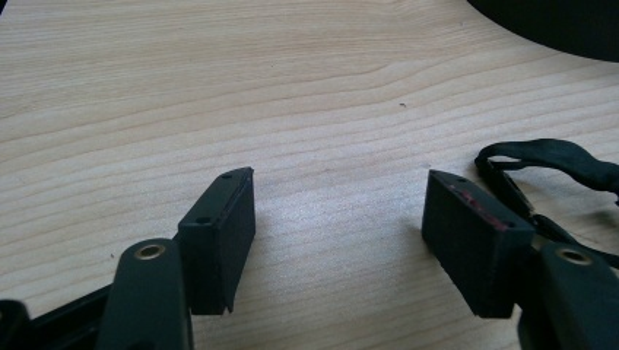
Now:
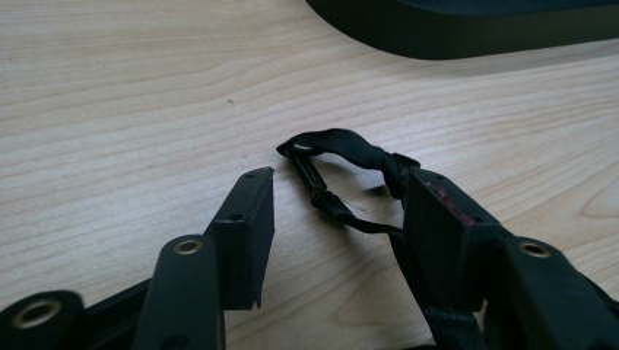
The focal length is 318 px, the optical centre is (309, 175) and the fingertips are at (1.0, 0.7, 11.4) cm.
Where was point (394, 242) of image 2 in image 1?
out of view
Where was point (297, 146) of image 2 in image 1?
[495, 157]
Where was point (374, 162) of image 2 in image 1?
[604, 180]
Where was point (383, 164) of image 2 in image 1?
[614, 183]
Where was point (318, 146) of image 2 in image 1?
[526, 159]
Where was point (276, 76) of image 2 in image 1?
[449, 79]
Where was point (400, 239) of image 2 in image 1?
out of view
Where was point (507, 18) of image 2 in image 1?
out of view
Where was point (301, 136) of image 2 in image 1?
[500, 145]
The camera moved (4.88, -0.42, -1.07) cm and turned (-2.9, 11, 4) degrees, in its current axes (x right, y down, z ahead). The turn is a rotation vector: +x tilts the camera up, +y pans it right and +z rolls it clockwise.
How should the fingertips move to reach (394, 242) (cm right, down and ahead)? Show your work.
In image 1: out of view, so can't triangulate
Depth: about 11.6 cm
Right of the camera = (x - centre x) * depth / focal length = (394 - 309) * 11.6 / 318 = 3.1 cm
Down from the camera = (y - centre y) * depth / focal length = (242 - 175) * 11.6 / 318 = 2.4 cm
From the fingertips = (right, down, depth) - fingertips = (3.1, 2.4, 11.6) - (1.0, 0.7, 11.4) = (2.1, 1.7, 0.2) cm
Between the fingers? maybe
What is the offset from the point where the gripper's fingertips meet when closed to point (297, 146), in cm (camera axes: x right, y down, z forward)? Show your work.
In image 1: (495, 157)
Lens distortion: small
Corrected for the turn = (495, 157) rotated by (2.9, -11, -4) degrees = (419, 133)
Disparity in x = 419 - 297 = 122 px
Pixels from centre = 419 - 309 = 110 px
Depth = (focal length * move right - pixels from centre * move ahead) / disparity = (318 * 4.88 - 110 * (-1.07)) / 122 = (1551.84 - (-117.7)) / 122 = 1669.54 / 122 = 13.7 cm
Right of the camera = (x - centre x) * depth / focal length = (297 - 309) * 13.7 / 318 = -0.5 cm
Down from the camera = (y - centre y) * depth / focal length = (146 - 175) * 13.7 / 318 = -1.2 cm
From the fingertips = (right, down, depth) - fingertips = (-0.5, -1.2, 13.7) - (1.0, 0.7, 11.4) = (-1.5, -1.9, 2.3) cm
Between the fingers? no
